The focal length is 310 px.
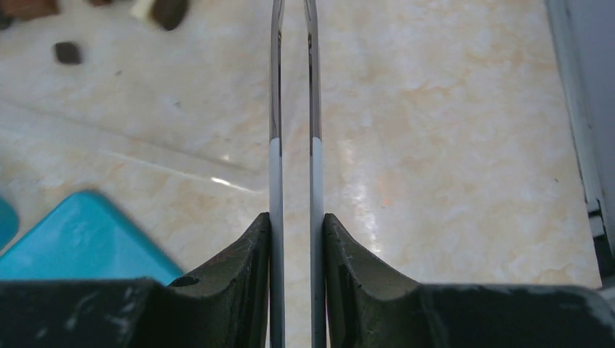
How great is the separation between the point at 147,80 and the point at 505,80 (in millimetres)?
350

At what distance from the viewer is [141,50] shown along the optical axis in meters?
0.286

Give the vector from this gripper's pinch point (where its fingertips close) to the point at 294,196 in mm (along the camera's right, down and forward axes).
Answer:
(-9, 0, 158)

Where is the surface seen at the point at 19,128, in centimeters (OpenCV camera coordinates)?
(-26.3, -4.3, 28.3)

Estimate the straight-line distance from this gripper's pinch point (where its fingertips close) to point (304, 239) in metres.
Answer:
0.167

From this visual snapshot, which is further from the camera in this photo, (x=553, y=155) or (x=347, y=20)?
(x=553, y=155)

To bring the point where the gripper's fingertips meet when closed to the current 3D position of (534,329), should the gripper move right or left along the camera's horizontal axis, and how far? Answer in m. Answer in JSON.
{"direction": "right", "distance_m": 0.027}

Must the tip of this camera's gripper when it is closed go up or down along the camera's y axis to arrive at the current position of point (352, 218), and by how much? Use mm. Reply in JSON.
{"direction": "down", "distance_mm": 22}

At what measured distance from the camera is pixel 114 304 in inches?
1.25

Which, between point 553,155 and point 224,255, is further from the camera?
point 553,155

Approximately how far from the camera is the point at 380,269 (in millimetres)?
83

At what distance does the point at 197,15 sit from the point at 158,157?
0.449 feet

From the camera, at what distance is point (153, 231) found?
29.8 cm

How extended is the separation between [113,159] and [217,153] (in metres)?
0.096

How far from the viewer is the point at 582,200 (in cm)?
33.0

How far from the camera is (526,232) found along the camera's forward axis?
1.075 feet

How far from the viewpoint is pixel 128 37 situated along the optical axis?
0.284 m

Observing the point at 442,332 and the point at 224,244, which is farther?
the point at 224,244

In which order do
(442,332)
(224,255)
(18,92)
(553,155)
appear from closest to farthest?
(442,332) < (224,255) < (18,92) < (553,155)

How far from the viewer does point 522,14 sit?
31.2cm

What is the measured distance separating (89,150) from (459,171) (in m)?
0.359

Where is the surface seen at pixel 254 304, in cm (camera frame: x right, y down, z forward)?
(-1.4, 3.4, 8.2)

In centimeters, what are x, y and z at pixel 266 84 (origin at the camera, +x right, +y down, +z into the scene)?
(-3.9, -8.7, 29.7)

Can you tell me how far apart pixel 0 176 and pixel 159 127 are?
0.494 ft

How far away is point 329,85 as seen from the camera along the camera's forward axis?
0.302m

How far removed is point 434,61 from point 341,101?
10.0 cm

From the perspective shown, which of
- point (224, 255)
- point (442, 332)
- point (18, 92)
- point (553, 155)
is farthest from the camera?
point (553, 155)
